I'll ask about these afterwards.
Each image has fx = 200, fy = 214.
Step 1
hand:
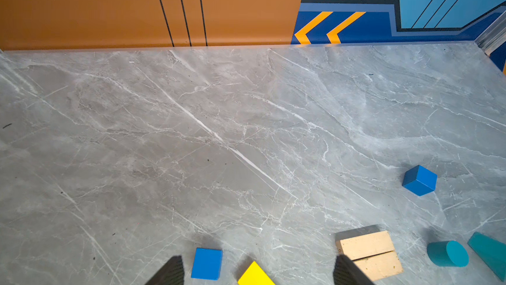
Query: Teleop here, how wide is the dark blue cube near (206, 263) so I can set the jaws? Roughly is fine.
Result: 0.03 meters.
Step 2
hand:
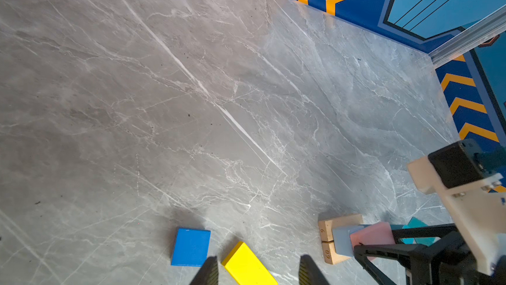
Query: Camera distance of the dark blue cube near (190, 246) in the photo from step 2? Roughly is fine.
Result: 0.18 meters.
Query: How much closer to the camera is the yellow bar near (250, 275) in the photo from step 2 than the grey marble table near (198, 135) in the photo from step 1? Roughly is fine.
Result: 0.12 meters.
